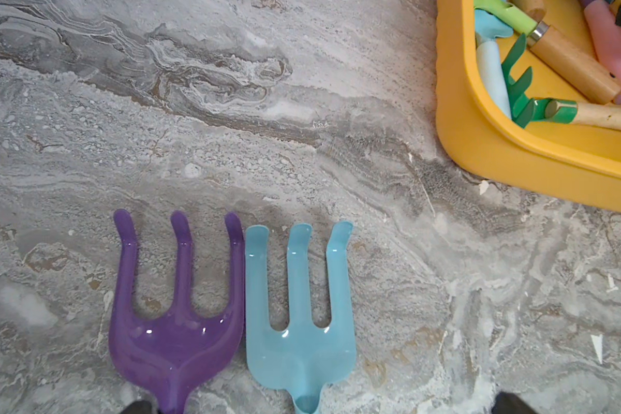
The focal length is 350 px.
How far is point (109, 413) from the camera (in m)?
0.18
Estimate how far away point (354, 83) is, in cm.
27.5
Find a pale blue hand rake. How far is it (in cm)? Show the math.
Position in the image: (298, 358)
Opposite edges: (250, 371), (352, 368)
Size in pixels = √((352 - 250)² + (371 - 368)²) = 102 px
Actual size ≈ 5.8 cm
Distance = focal length × actual size / size in pixels = 350 × 5.8 / 102 = 19.9 cm
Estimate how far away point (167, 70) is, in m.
0.25
